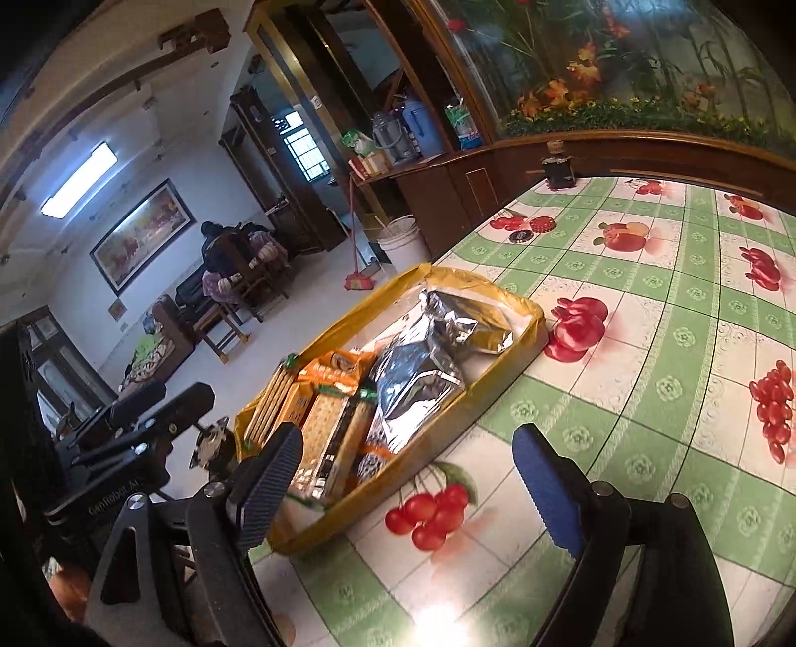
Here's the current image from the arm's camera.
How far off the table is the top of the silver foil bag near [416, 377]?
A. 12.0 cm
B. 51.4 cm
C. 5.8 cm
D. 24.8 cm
C
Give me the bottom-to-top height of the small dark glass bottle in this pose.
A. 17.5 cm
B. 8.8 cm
B
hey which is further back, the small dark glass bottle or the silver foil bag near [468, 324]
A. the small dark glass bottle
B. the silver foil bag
A
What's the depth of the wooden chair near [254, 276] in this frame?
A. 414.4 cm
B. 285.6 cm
B
